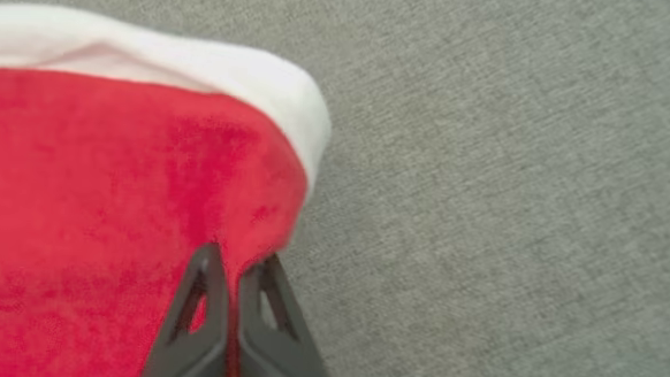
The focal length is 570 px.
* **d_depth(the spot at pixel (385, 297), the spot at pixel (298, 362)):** 2.7 inches
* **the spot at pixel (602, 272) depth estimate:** 5.7 inches
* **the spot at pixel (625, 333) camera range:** 5.5 inches
